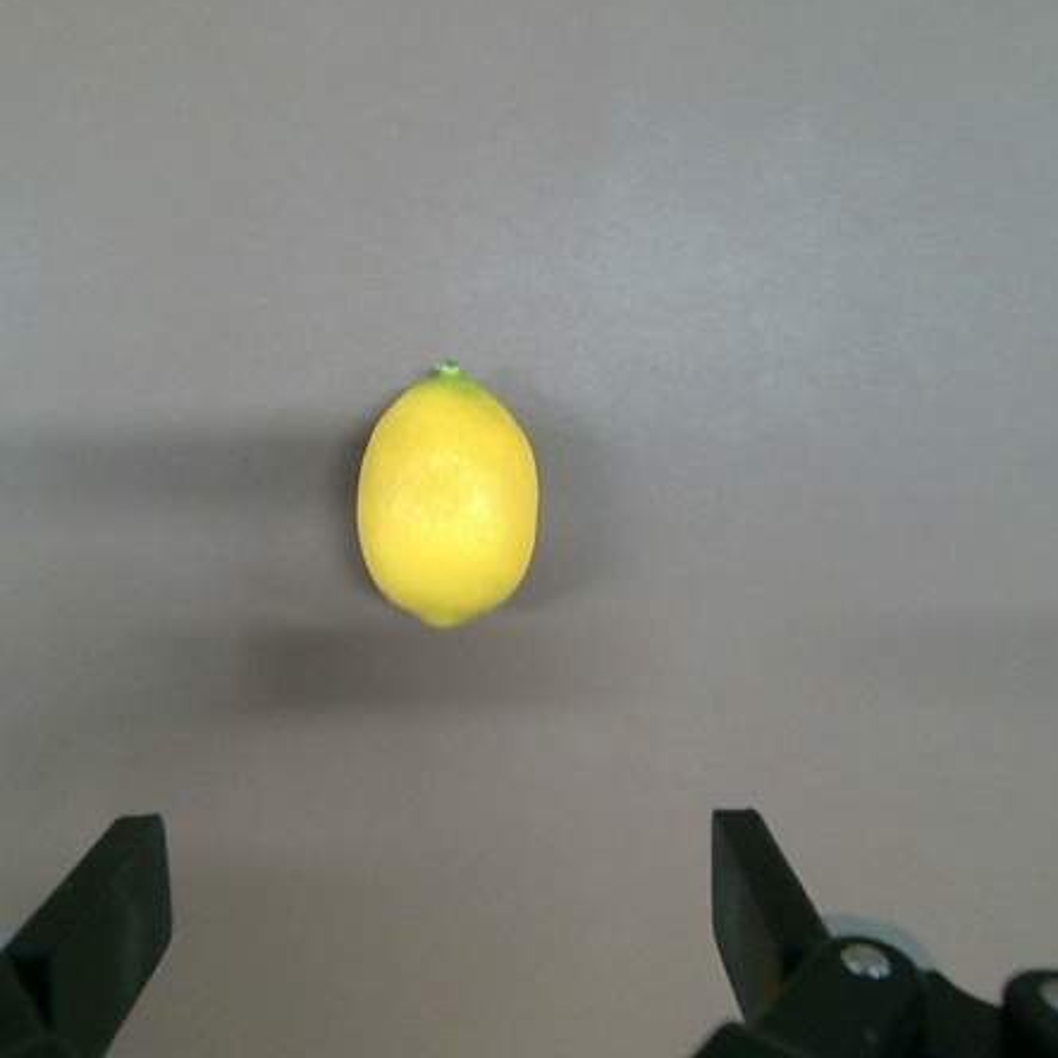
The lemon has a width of 7 cm.
